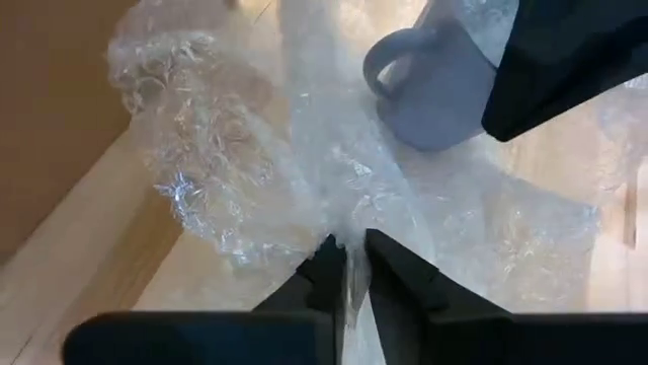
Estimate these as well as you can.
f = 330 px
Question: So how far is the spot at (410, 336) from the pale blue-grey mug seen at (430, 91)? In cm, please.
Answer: 15.5 cm.

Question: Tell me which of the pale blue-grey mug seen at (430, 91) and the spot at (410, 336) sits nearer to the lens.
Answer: The spot at (410, 336).

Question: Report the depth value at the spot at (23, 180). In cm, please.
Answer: 15.7 cm.

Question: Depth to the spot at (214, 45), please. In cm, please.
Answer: 21.4 cm.

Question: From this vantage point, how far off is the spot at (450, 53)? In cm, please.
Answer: 16.8 cm.

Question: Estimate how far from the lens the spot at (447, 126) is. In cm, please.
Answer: 20.5 cm.

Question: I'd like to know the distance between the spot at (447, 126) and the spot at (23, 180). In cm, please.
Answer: 23.0 cm.

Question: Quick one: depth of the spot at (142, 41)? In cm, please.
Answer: 20.2 cm.

